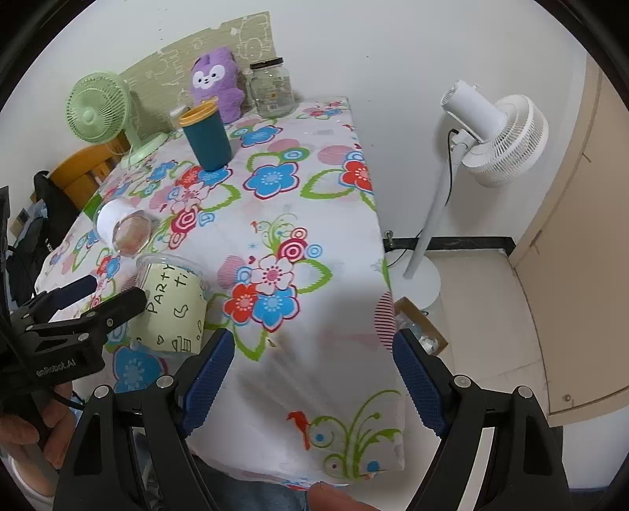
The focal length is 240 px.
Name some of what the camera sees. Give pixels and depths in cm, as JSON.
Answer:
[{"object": "pale-green cup", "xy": [172, 310], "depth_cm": 15.2}]

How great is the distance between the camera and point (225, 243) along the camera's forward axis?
0.253 metres

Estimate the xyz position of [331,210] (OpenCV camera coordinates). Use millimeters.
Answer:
(21, -63, 261)

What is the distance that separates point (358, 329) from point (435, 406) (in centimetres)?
11.7

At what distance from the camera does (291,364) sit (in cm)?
17.2

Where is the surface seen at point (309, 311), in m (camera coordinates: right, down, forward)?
(-0.003, 0.035, 0.196)

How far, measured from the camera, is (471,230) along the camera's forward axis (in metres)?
0.953

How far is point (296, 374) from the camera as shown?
6.59 inches

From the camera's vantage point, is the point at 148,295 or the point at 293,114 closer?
the point at 148,295

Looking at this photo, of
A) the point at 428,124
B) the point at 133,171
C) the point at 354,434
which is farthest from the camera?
the point at 428,124

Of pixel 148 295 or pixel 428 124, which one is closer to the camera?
pixel 148 295

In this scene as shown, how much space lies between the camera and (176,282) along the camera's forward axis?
15.8 cm

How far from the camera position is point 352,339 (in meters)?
0.179

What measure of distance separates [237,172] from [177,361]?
279mm

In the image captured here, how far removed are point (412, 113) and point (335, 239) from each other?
0.592 metres

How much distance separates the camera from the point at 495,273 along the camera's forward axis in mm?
962

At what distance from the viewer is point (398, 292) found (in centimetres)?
95.9

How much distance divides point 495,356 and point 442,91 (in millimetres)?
993
